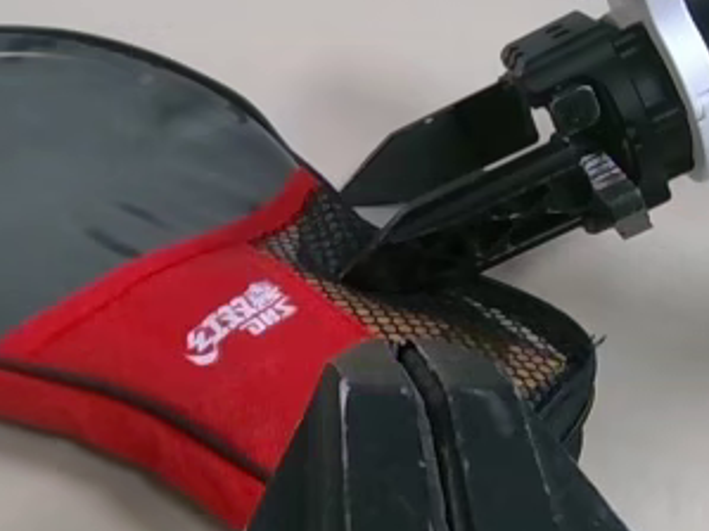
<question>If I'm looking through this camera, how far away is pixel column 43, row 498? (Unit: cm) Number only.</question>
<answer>22.2</answer>
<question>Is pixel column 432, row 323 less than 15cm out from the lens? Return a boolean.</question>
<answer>False</answer>
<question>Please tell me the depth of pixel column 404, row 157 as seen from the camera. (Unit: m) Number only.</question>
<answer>0.314</answer>
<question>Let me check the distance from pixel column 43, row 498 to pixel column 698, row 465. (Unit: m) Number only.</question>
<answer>0.178</answer>
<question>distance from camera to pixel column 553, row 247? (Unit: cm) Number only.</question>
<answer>33.8</answer>
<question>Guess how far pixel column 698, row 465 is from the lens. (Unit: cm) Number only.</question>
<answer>26.7</answer>
